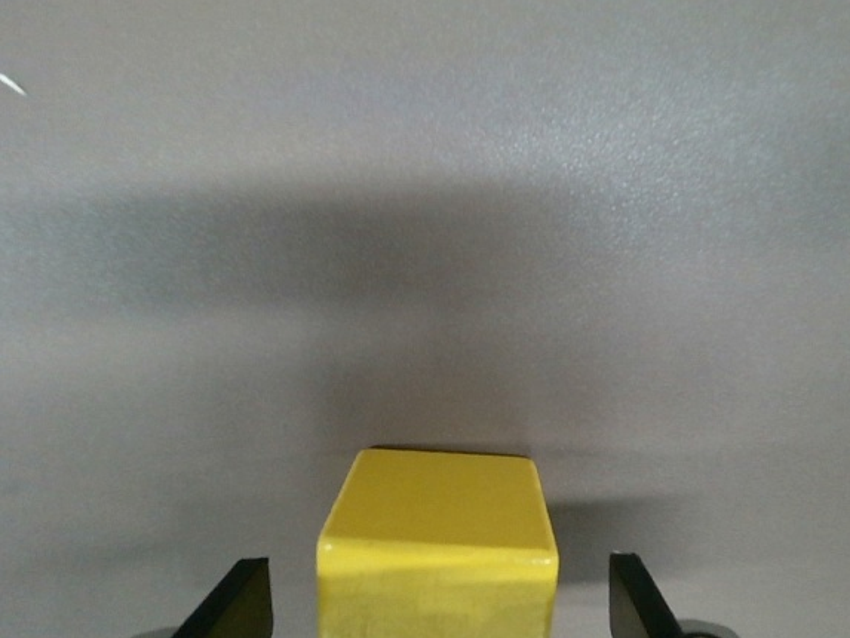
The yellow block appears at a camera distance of 11.6 centimetres.
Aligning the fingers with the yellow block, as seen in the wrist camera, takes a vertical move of 2.6 centimetres up.
